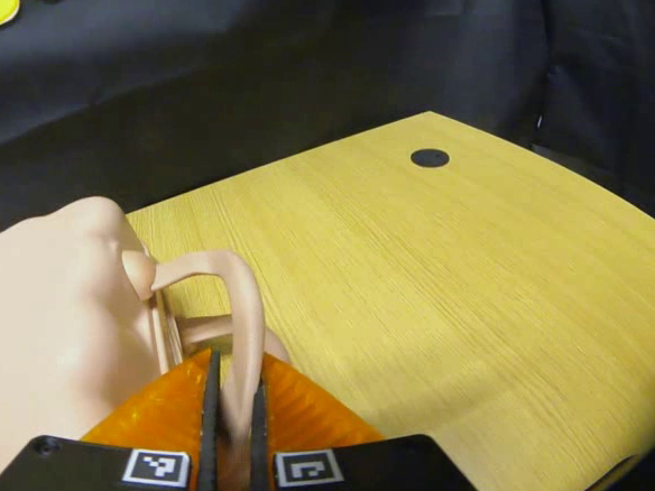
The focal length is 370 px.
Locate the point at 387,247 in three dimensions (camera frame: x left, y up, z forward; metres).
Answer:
(-0.062, -0.003, 0.363)

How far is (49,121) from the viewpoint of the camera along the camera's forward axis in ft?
0.93

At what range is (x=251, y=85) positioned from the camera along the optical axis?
1.237ft

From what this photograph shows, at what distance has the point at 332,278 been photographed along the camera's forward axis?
33.7 cm

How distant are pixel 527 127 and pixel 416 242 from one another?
0.53 meters

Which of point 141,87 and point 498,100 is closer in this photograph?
point 141,87

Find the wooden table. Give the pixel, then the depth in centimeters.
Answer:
[480, 281], 31.2 centimeters

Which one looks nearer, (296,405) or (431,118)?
(296,405)

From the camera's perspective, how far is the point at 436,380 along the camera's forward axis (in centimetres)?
24.2

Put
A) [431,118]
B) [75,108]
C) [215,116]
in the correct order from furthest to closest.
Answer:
[431,118]
[215,116]
[75,108]

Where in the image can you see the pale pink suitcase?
(9,349)

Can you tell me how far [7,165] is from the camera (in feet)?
0.93

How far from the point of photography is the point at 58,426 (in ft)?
0.28

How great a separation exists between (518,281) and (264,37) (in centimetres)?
40.5

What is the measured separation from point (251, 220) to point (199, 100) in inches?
6.91

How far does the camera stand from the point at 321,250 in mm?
370

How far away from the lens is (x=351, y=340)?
0.28 m

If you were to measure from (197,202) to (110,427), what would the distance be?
39.6cm

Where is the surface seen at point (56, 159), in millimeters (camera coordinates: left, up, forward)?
(312, 109, 314)
